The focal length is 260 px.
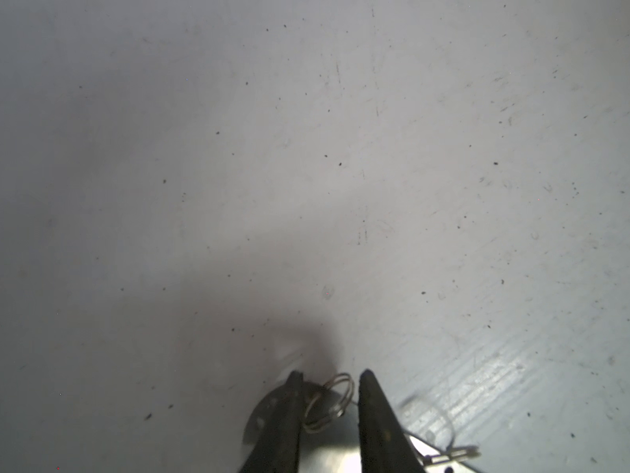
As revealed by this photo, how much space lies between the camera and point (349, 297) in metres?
0.116

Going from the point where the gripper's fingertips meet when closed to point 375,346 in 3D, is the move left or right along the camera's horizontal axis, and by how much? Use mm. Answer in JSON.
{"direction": "right", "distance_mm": 21}

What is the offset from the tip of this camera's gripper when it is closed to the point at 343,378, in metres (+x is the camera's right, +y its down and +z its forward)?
(0.007, 0.007, 0.017)

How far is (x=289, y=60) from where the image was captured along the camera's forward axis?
0.127 m

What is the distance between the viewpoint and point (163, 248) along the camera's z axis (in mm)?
116

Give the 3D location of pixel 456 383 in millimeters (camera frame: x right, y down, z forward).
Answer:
(62, 59, 113)

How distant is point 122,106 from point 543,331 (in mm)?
212

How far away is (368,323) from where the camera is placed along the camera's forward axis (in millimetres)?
115

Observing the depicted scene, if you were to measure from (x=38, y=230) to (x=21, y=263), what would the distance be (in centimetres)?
1.3

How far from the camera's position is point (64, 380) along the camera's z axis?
10.9 cm

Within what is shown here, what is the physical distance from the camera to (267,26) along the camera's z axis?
129 mm

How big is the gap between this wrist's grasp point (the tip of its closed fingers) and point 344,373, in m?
0.020

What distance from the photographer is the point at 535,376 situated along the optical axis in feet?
0.373

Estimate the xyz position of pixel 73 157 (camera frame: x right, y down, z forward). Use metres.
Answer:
(-0.103, -0.032, 0.120)

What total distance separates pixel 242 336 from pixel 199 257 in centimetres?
3.6

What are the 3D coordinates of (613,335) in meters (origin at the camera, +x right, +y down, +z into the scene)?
(0.139, 0.043, 0.117)

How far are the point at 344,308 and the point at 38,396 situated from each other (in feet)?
0.397

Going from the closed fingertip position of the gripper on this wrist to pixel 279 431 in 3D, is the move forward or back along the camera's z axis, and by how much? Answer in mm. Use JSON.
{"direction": "back", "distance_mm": 26}

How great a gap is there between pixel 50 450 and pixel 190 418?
5.0 cm

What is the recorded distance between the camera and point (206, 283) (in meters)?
0.115

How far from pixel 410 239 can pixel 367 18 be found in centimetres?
10.7

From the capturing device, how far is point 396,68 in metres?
0.128
